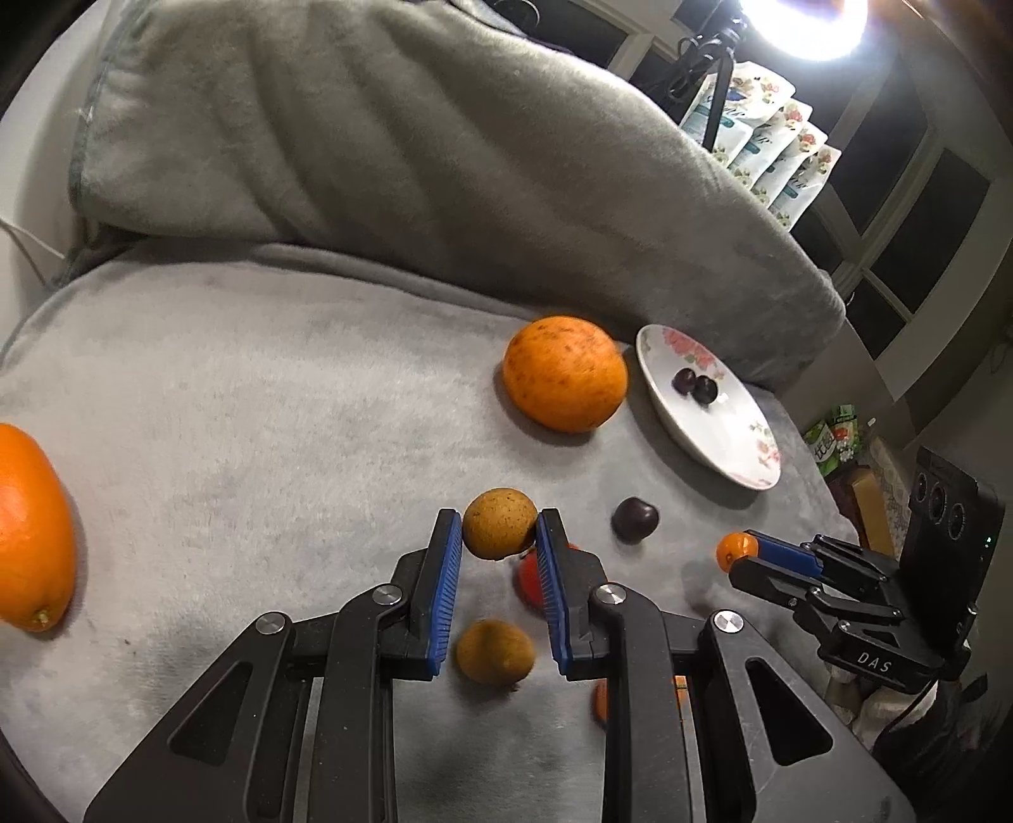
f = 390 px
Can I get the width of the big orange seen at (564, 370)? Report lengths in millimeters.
69
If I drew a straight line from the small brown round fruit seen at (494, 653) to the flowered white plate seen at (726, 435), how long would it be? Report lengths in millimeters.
305
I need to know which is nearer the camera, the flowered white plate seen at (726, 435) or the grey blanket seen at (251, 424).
grey blanket
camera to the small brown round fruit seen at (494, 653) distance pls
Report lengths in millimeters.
116
